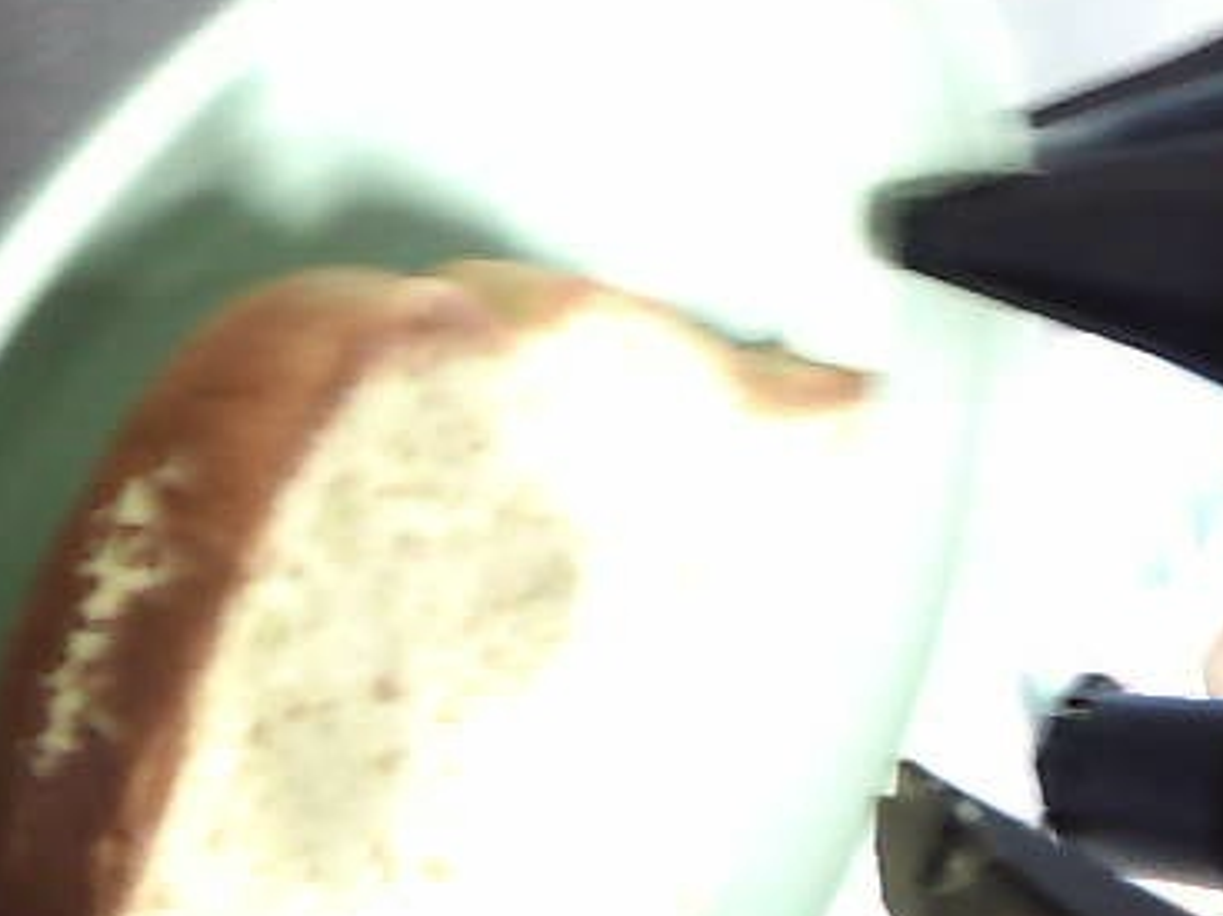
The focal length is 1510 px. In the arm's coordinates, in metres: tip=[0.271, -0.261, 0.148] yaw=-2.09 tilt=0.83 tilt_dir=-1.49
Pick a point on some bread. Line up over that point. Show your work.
Bread: pixel (348, 814)
Spot straight below the gripper: (433, 817)
Error right in the image: about -0.015 m
Error up in the image: about 0.003 m
Image right, in the arm's axes = (cos(yaw), sin(yaw)) = (cos(-2.09), sin(-2.09)) = (-0.496, -0.868)
Image up, in the arm's axes = (-sin(yaw), cos(yaw)) = (0.868, -0.496)
Move = error right * image right + error up * image up = -0.015 * (-0.496, -0.868) + 0.003 * (0.868, -0.496) = (0.010, 0.012) m
Target = tip + move = (0.271, -0.261) + (0.010, 0.012) = (0.281, -0.249) m
Distance to move = sqrt(0.010^2 + 0.012^2) = 0.016 m
Lined up before moving (within 0.02 m)? 0.016 < 0.02, so yes
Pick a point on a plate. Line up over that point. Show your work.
Plate: pixel (678, 78)
Spot straight below the gripper: (433, 817)
Error right in the image: about 0.048 m
Error up in the image: about 0.080 m
Image right, in the arm's axes = (cos(yaw), sin(yaw)) = (cos(-2.09), sin(-2.09)) = (-0.496, -0.868)
Image up, in the arm's axes = (-sin(yaw), cos(yaw)) = (0.868, -0.496)
Move = error right * image right + error up * image up = 0.048 * (-0.496, -0.868) + 0.080 * (0.868, -0.496) = (0.046, -0.081) m
Target = tip + move = (0.271, -0.261) + (0.046, -0.081) = (0.317, -0.342) m
Distance to move = sqrt(0.046^2 + (-0.081)^2) = 0.093 m
Lined up before moving (within 0.02 m)? 0.093 >= 0.02, so no
